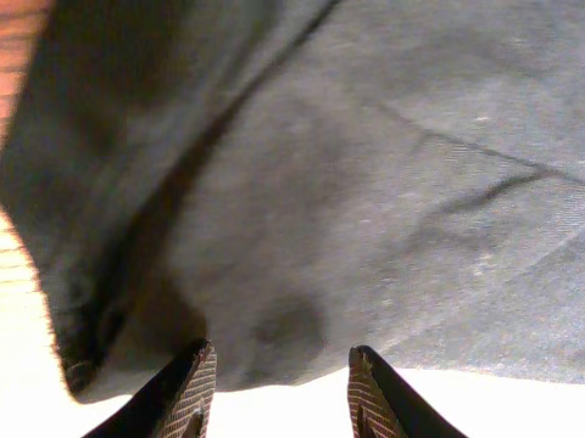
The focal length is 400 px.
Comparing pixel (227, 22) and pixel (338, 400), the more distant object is pixel (338, 400).
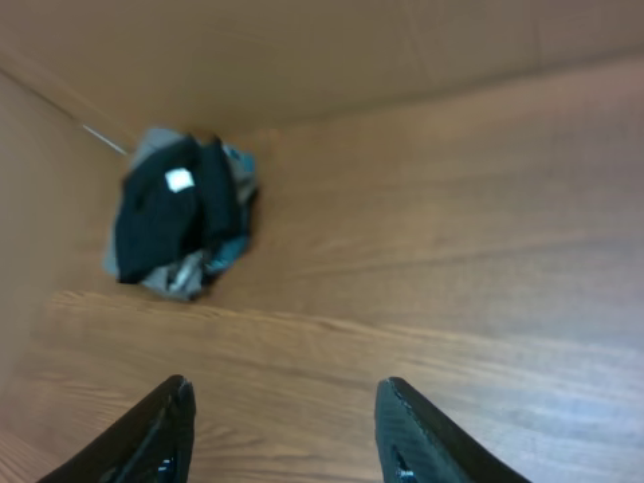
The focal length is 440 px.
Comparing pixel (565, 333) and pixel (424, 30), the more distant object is pixel (424, 30).
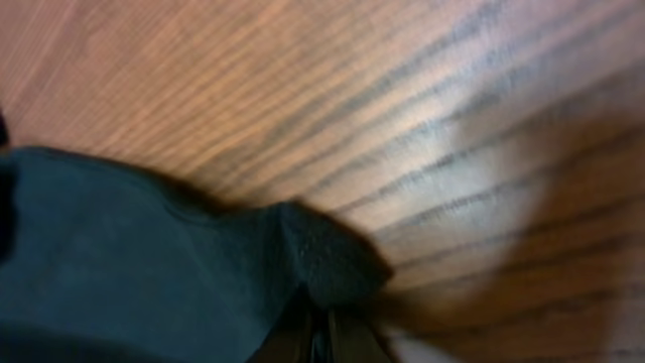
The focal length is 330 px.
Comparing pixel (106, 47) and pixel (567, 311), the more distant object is pixel (106, 47).
